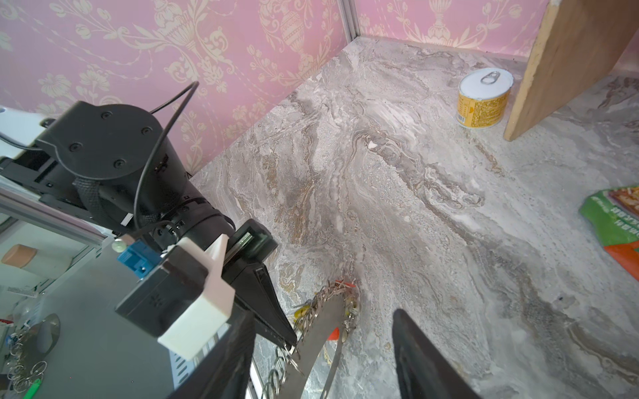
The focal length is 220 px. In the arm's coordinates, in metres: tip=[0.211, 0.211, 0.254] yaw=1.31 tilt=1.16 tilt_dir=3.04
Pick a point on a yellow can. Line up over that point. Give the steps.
Yellow can: at (484, 86)
Spot straight below the gripper: (386, 360)
Offset right in the picture ≈ 0.228 m
Offset up in the picture ≈ 0.338 m
Picture right, in the arm's axes = (cos(yaw), sin(yaw)) = (cos(1.31), sin(1.31)) = (0.258, 0.966)
Picture up, in the arm's axes = (-sin(yaw), cos(yaw)) = (-0.966, 0.258)
Move = offset right * picture right + offset up * picture up = 0.228 * (0.258, 0.966) + 0.338 * (-0.966, 0.258) = (-0.268, 0.307) m
New position = tip + move = (0.211, 0.211) + (-0.268, 0.307) = (-0.057, 0.518) m
Distance to move = sqrt((-0.268)^2 + 0.307^2) = 0.408 m
Lined up to begin with (within 0.02 m)? 0.408 >= 0.02, so no
